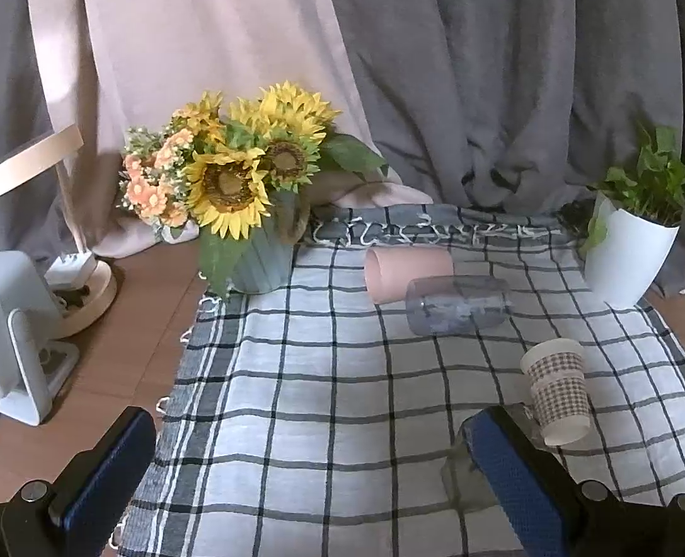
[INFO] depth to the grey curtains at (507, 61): 47 cm
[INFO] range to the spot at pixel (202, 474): 32 cm
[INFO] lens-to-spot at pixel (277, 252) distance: 50 cm
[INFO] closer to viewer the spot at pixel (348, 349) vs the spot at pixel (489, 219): the spot at pixel (348, 349)
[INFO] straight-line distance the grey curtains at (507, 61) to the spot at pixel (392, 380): 47 cm
